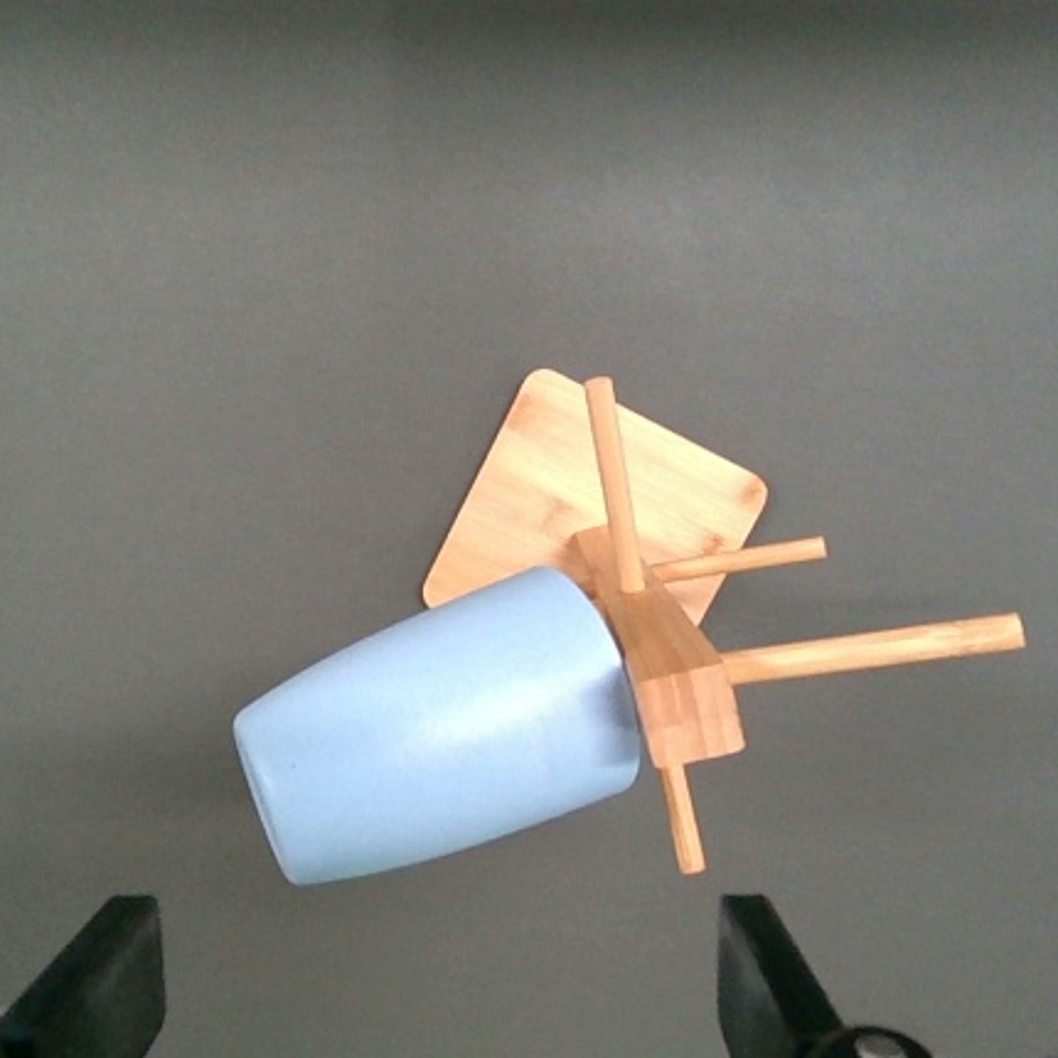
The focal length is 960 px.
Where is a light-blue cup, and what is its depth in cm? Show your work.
Pixel: (468, 724)
Edges: (257, 800), (621, 664)
Size in the image = sqrt((621 - 257)**2 + (800 - 664)**2) = 389 px
True size ~ 11.4 cm
Distance from the camera = focal length * true size / size in the image = 960 * 11.4 / 389 = 28.1 cm
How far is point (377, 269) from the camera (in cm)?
56.5
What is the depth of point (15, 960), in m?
0.645
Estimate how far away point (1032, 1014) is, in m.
0.630
